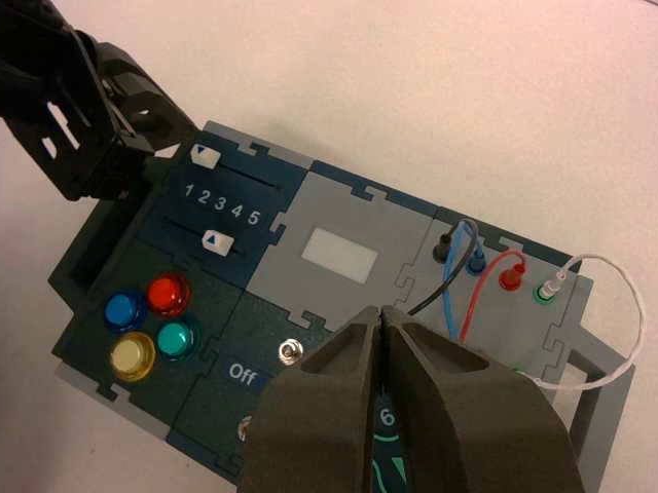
<question>Please report the distance between the lens and point column 57, row 76.</question>
<answer>roughly 224 mm</answer>
<question>Between point column 541, row 186 and point column 285, row 434, which is at greater depth?</question>
<answer>point column 541, row 186</answer>
<question>Between point column 234, row 179 and point column 240, row 419, which is further from where the shot was taken?</question>
<answer>point column 234, row 179</answer>
<question>Checking: how far is point column 495, row 205 from my camera right now?</question>
<answer>roughly 380 mm</answer>
<question>Report the depth value at point column 21, row 70.</question>
<answer>roughly 216 mm</answer>
